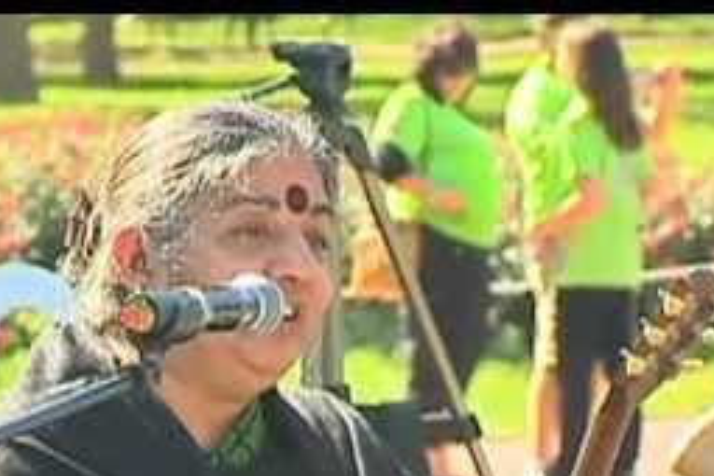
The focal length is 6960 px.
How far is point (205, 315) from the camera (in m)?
5.793
